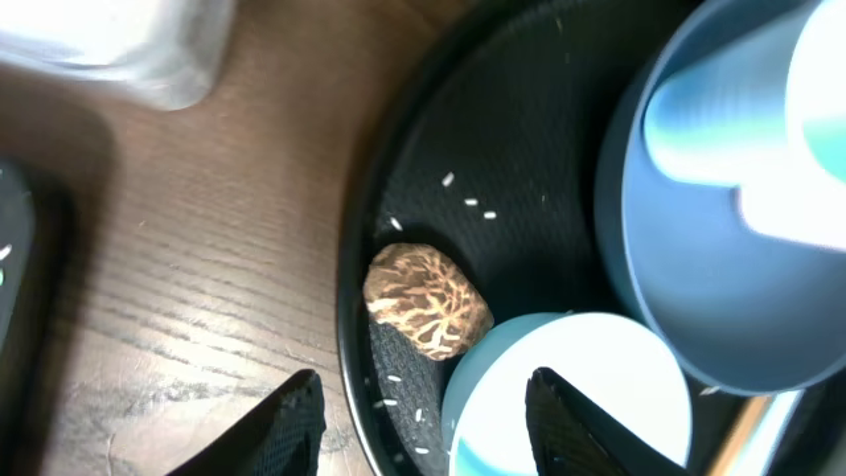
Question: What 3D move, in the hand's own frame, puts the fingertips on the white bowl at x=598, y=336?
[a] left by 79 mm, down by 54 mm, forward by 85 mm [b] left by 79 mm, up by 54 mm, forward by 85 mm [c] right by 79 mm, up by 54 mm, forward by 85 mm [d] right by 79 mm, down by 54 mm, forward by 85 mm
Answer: d

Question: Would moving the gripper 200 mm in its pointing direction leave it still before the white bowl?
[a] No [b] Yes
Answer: a

